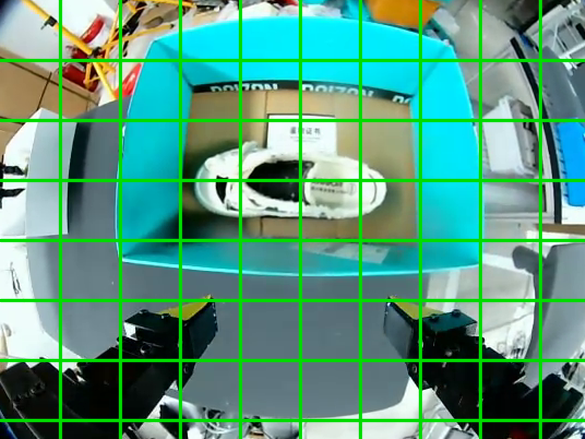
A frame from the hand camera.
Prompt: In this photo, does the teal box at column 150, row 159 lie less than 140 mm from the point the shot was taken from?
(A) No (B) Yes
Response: (A) No

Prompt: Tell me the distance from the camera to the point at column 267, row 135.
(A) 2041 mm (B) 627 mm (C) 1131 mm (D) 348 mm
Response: (D) 348 mm

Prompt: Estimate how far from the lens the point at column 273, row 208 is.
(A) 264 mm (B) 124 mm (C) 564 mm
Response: (A) 264 mm

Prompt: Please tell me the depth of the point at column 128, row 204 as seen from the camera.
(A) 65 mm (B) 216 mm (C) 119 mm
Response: (B) 216 mm

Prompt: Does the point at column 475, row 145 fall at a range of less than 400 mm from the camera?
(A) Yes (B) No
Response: (A) Yes

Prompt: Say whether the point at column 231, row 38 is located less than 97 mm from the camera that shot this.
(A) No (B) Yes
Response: (A) No

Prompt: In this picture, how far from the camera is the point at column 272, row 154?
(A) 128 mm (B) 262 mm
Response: (B) 262 mm

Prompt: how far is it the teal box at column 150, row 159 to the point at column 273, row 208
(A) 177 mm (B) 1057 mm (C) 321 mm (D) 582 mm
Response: (A) 177 mm

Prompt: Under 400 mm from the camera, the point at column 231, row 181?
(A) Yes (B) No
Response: (A) Yes

